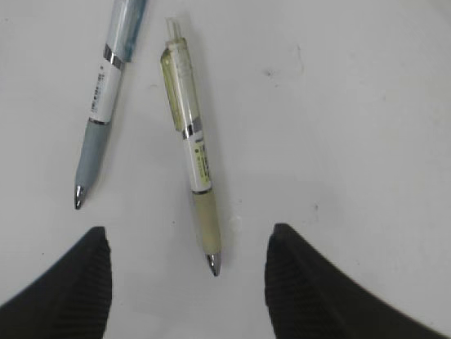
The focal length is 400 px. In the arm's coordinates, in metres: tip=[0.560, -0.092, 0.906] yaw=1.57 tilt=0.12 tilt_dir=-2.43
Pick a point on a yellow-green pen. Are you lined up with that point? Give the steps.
Yellow-green pen: at (190, 145)
Spot straight below the gripper: (198, 134)
Gap right in the picture ~ -0.004 m
Gap up in the picture ~ -0.007 m
Picture right, in the arm's axes = (cos(yaw), sin(yaw)) = (cos(1.57), sin(1.57)) = (0.001, 1.000)
Picture up, in the arm's axes = (-sin(yaw), cos(yaw)) = (-1.000, 0.001)
Move = gap right * picture right + gap up * picture up = -0.004 * (0.001, 1.000) + (-0.007) * (-1.000, 0.001) = (0.007, -0.004) m
Goal = tip + move = (0.560, -0.092) + (0.007, -0.004) = (0.567, -0.096) m
Distance to move = sqrt(0.007**2 + (-0.004)**2) = 0.008 m
Lined up (within 0.02 m)? 0.008 < 0.02, so yes
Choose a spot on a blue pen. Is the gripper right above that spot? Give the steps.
Blue pen: at (109, 86)
Spot straight below the gripper: (198, 134)
Gap right in the picture ~ -0.048 m
Gap up in the picture ~ 0.025 m
Picture right, in the arm's axes = (cos(yaw), sin(yaw)) = (cos(1.57), sin(1.57)) = (0.001, 1.000)
Picture up, in the arm's axes = (-sin(yaw), cos(yaw)) = (-1.000, 0.001)
Move = gap right * picture right + gap up * picture up = -0.048 * (0.001, 1.000) + 0.025 * (-1.000, 0.001) = (-0.025, -0.048) m
Goal = tip + move = (0.560, -0.092) + (-0.025, -0.048) = (0.535, -0.140) m
Distance to move = sqrt((-0.025)**2 + (-0.048)**2) = 0.054 m
Lined up (within 0.02 m)? 0.054 >= 0.02, so no
